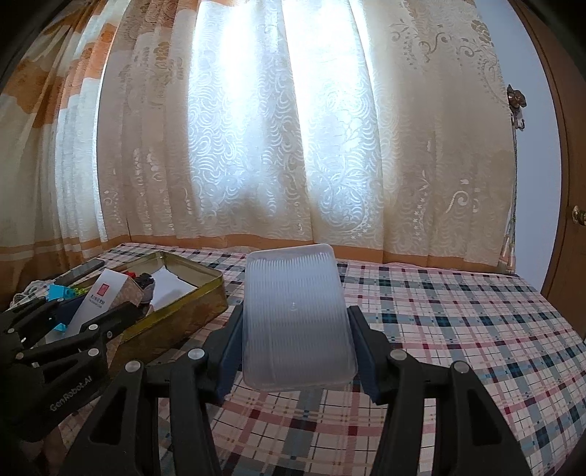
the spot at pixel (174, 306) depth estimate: 22 centimetres
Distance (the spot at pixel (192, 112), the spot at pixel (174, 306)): 42 centimetres
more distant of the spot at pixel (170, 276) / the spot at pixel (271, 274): the spot at pixel (170, 276)
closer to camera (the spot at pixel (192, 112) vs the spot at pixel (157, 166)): the spot at pixel (192, 112)
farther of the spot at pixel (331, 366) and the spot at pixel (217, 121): the spot at pixel (217, 121)
